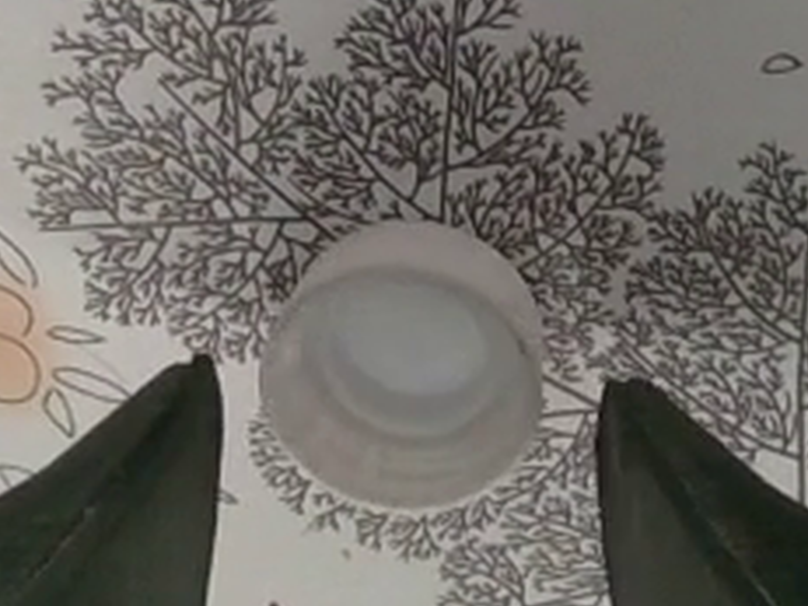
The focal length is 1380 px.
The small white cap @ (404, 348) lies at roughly 6.3 in from the camera.
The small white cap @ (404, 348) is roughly 1.3 in across.
